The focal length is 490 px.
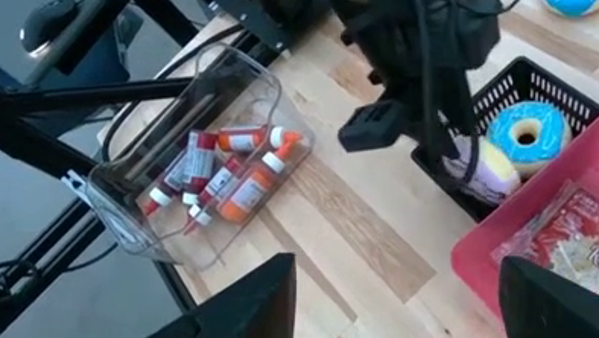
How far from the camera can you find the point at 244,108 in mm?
716

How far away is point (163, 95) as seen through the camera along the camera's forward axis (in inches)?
27.40

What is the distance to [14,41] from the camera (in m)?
1.024

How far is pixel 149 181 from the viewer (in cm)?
71.9

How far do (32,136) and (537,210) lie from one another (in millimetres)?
575

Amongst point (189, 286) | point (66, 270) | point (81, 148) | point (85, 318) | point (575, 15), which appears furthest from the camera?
point (85, 318)

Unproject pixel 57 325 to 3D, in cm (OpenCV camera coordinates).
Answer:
(-94.4, 61.4, 201.7)

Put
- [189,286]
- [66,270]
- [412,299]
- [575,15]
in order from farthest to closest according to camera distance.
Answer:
[66,270]
[189,286]
[575,15]
[412,299]

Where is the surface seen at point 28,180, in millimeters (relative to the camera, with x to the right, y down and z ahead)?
(-1312, 60, 2557)

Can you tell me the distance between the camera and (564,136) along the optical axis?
457 millimetres

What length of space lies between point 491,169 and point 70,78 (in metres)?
0.870

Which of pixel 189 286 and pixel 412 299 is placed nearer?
pixel 412 299

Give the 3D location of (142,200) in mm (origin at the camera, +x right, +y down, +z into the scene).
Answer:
(-215, 44, 711)

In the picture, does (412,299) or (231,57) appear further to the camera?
(231,57)

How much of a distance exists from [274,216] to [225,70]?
0.221 metres

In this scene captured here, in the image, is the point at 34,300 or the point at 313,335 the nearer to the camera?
the point at 313,335

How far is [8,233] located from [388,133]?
2532mm

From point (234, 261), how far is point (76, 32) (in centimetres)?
57.9

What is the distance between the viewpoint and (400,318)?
1.593ft

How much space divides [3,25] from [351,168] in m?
0.864

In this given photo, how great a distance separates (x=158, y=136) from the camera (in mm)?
712

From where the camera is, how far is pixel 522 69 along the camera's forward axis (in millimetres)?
494

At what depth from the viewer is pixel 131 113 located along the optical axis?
844 mm
